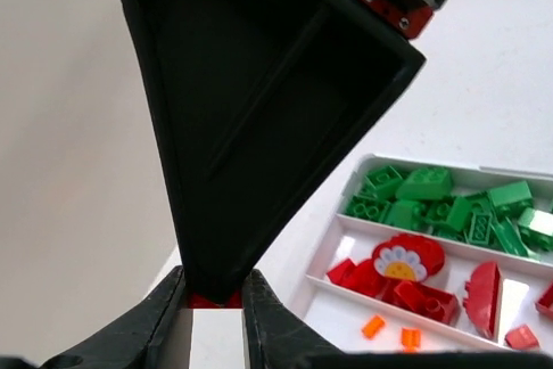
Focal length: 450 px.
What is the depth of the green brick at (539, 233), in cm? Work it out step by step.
Actual size ~ 3.2 cm
Endpoints: (536, 247), (546, 212)
Size in pixels = sqrt((546 - 536)**2 + (247 - 212)**2) = 36 px
Distance = focal length * actual size / size in pixels = 450 * 3.2 / 36 = 40.0 cm
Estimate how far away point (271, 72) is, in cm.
10.2
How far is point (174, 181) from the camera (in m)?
0.114
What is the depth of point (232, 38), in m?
0.101
